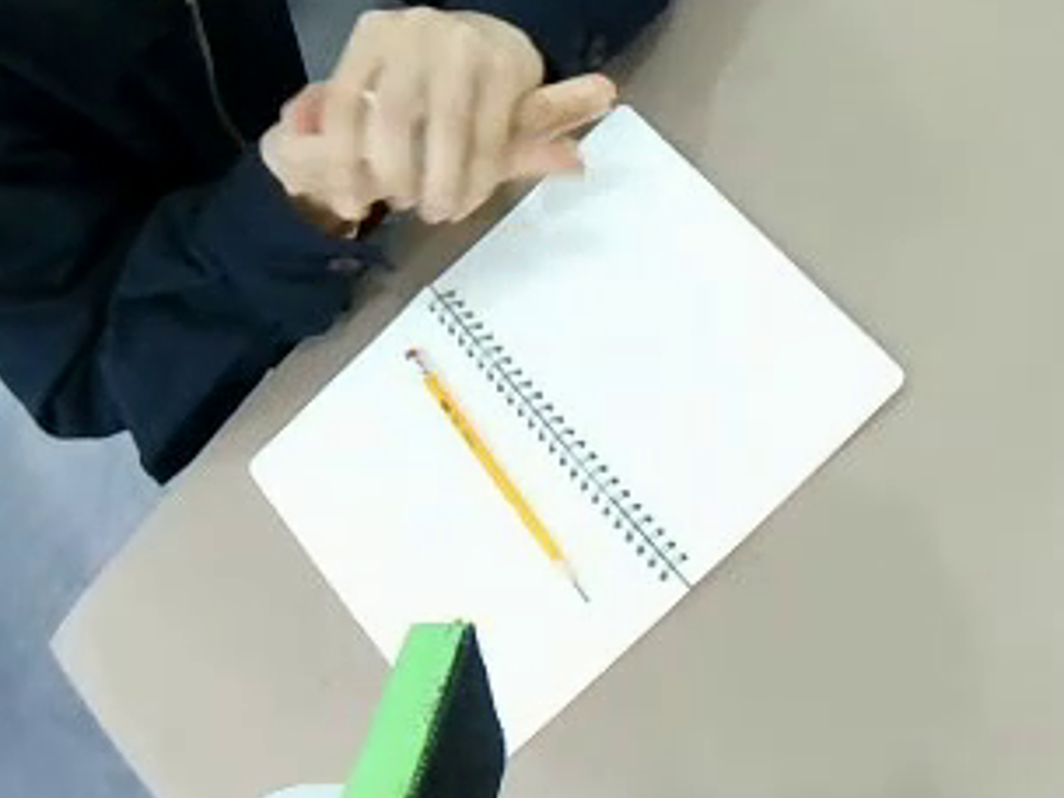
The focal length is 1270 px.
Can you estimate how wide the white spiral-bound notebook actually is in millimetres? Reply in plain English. Around 283 millimeters, I'd say.
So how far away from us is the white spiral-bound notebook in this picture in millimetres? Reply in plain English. Maybe 619 millimeters.
